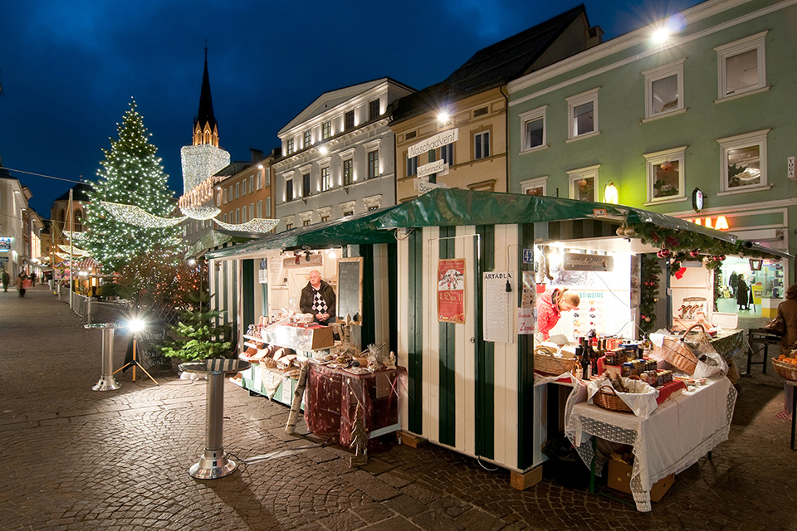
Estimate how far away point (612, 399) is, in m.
4.059
